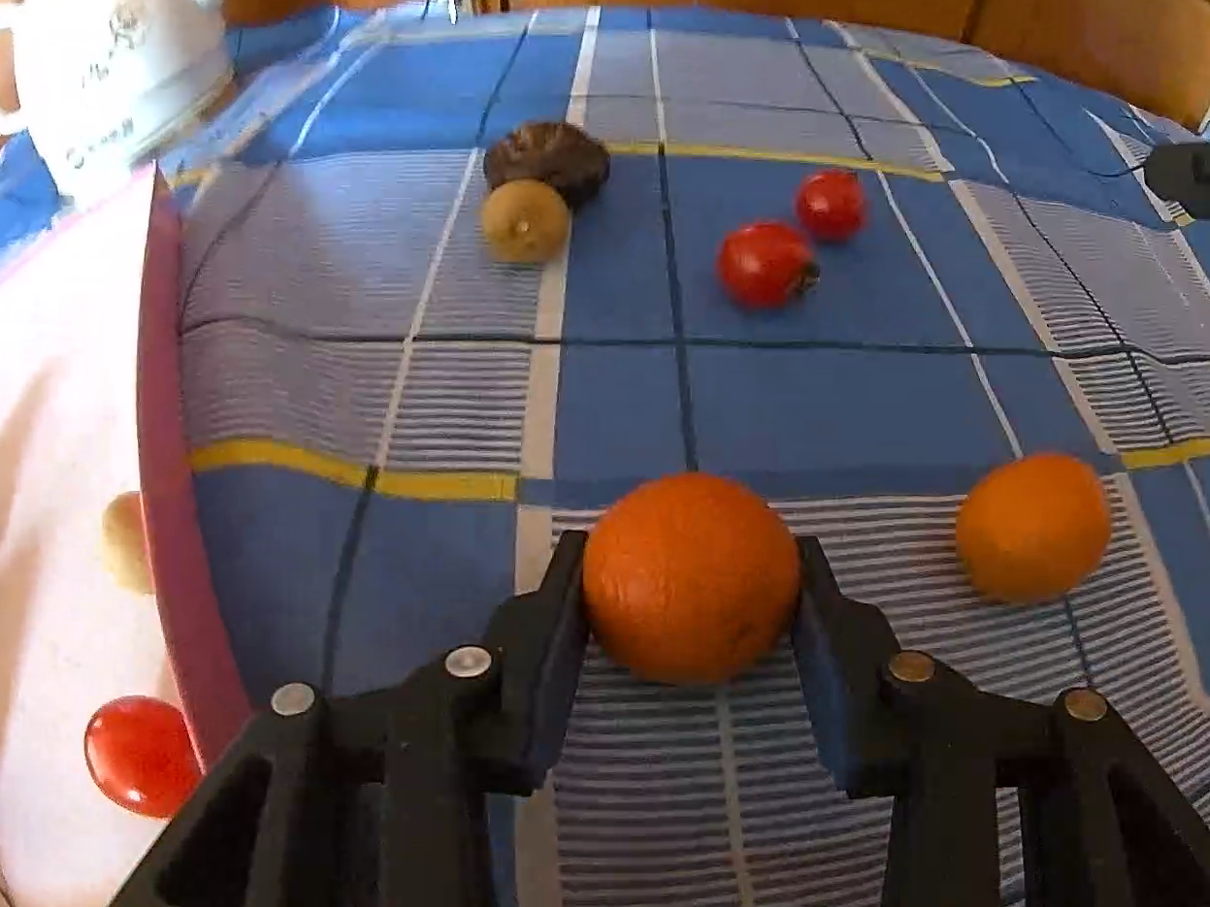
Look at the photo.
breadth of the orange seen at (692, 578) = 37 mm
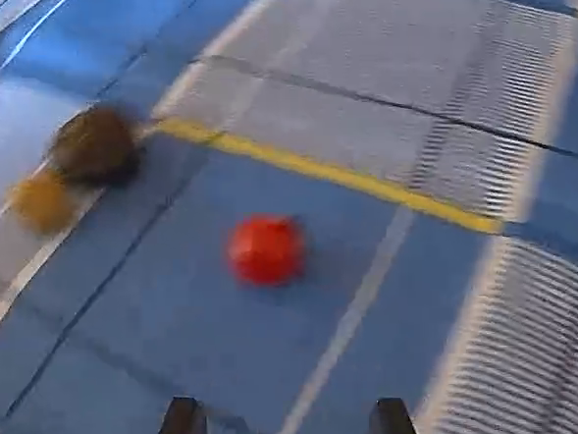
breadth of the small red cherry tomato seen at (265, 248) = 28 mm
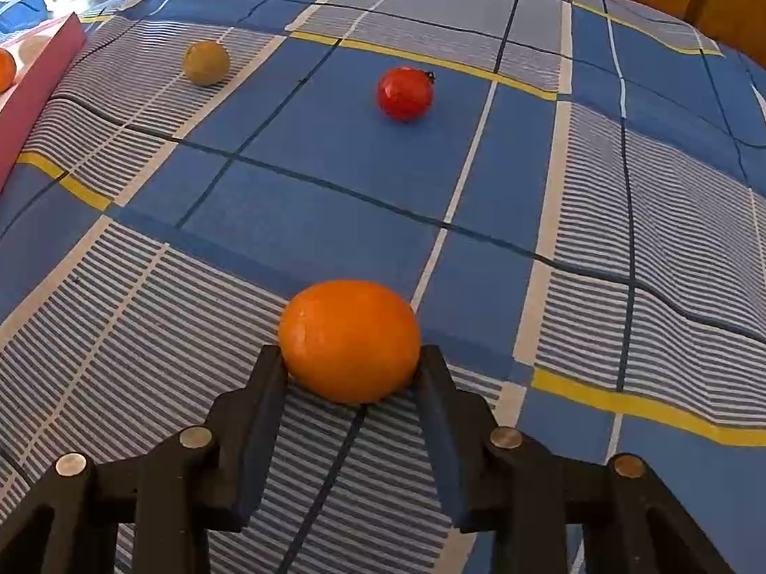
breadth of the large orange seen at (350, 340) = 39 mm
